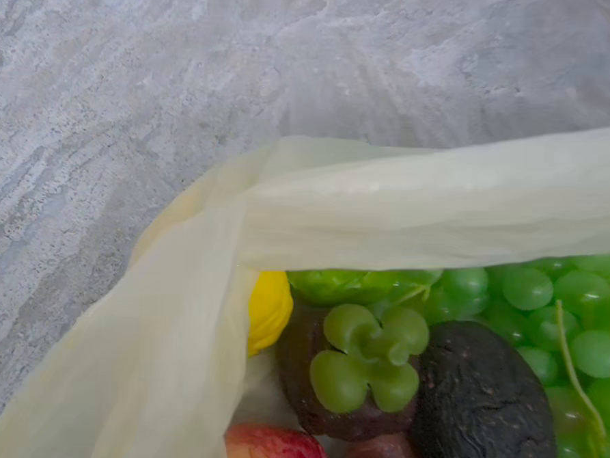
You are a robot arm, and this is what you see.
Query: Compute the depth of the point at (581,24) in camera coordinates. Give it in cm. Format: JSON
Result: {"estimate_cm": 41.0}
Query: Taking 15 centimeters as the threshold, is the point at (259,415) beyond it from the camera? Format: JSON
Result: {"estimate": true}
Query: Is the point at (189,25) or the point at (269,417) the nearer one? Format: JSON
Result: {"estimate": "point at (269,417)"}
